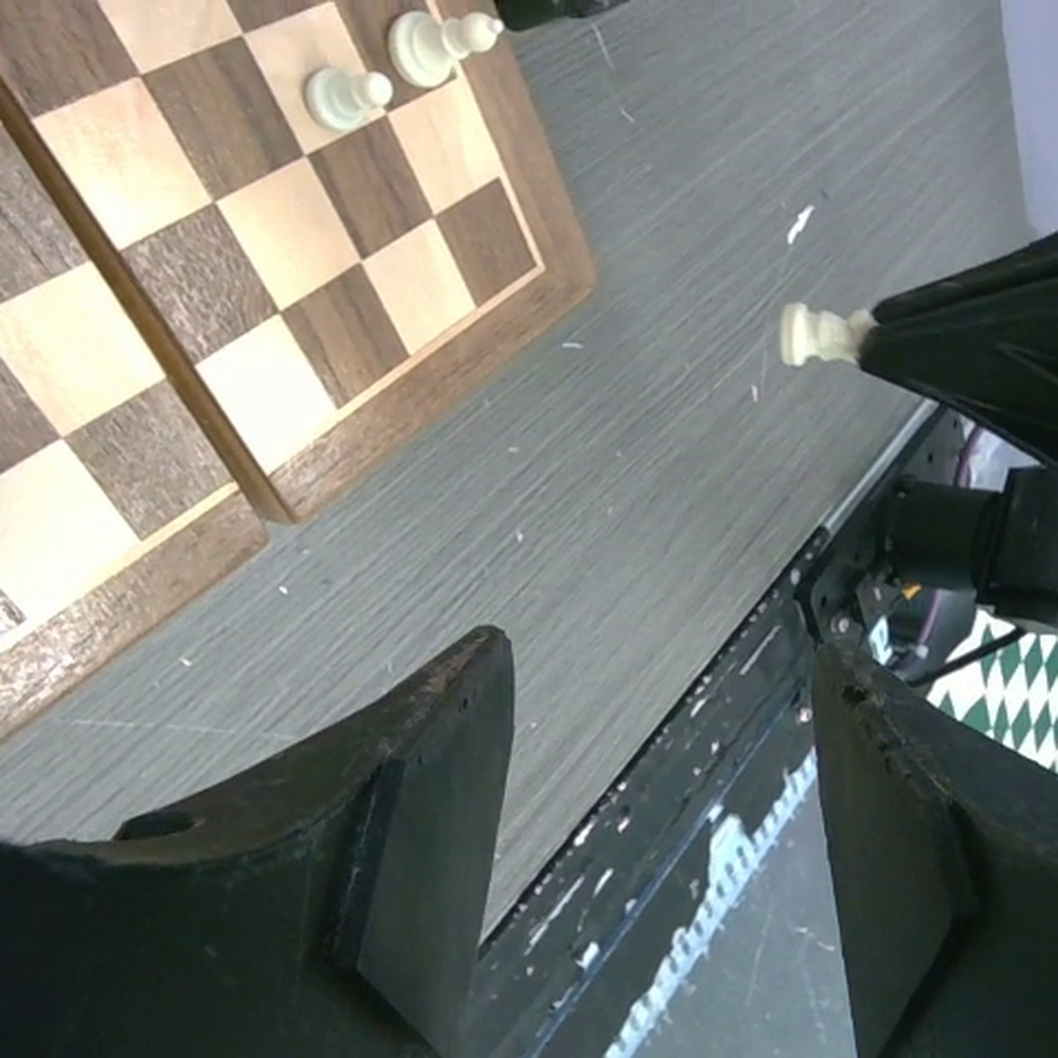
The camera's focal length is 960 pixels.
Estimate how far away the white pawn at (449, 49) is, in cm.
27.2
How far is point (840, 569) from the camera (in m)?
0.540
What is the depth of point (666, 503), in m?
0.428
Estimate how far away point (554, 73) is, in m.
0.347
